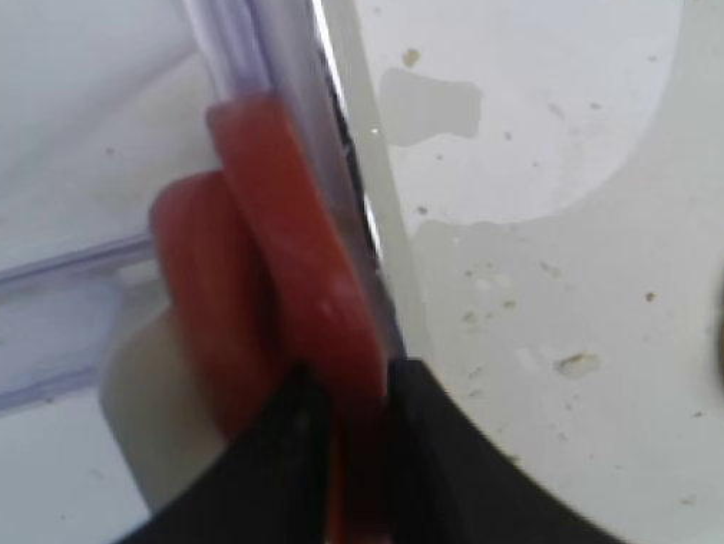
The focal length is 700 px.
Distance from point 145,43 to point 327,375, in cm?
Approximately 8.2 centimeters.
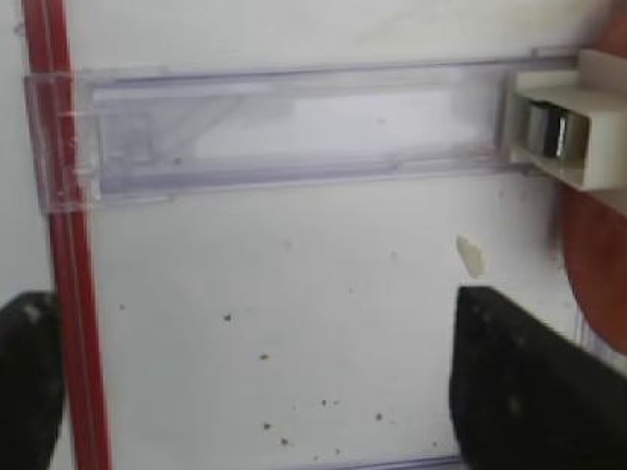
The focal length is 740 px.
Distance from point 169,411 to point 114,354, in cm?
Approximately 2.7 centimeters.
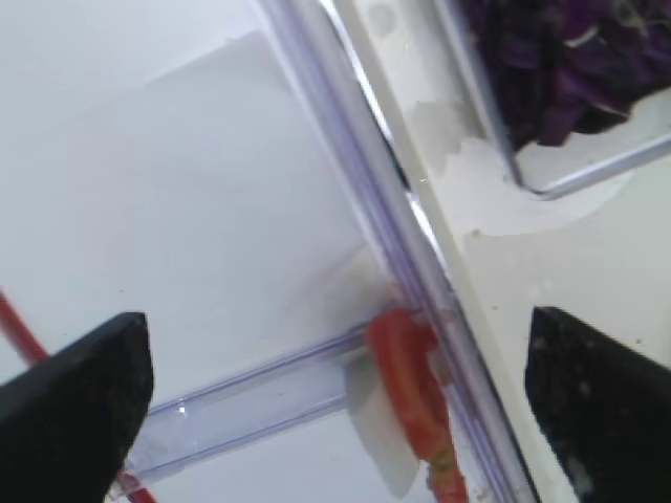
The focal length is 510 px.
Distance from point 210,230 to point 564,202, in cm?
Approximately 14.2 centimeters.
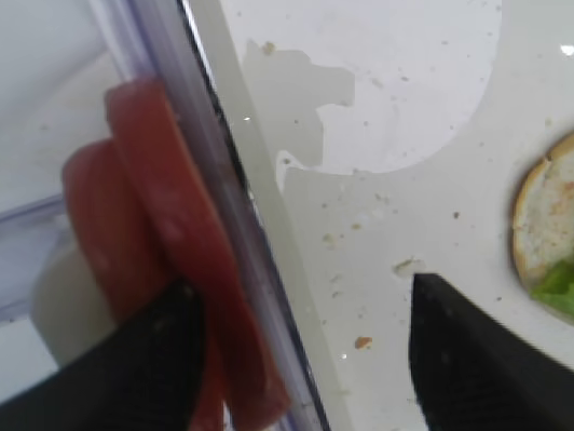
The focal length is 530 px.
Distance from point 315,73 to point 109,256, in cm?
Approximately 8.4 centimeters.
